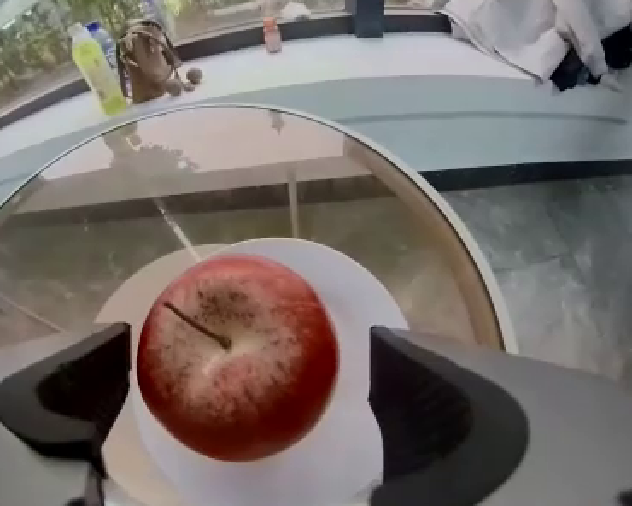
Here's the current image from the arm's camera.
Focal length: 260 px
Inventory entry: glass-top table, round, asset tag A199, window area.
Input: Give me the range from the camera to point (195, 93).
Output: ~0.496 m
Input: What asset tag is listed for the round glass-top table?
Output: The asset tag listed for the table is A199.
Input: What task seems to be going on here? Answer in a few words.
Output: Grasping an apple
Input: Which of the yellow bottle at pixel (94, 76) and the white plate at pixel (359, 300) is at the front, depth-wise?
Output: The white plate
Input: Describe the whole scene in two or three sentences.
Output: A gripper with dark fingers is positioned around a red apple on a white plate, which sits on a round glass table. Behind the table is a pale ledge by a window, holding a yellow-green bottle, a brown bag and some white fabric. Greenery is visible outside, and the floor is grey.
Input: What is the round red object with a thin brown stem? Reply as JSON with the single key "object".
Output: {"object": "apple"}
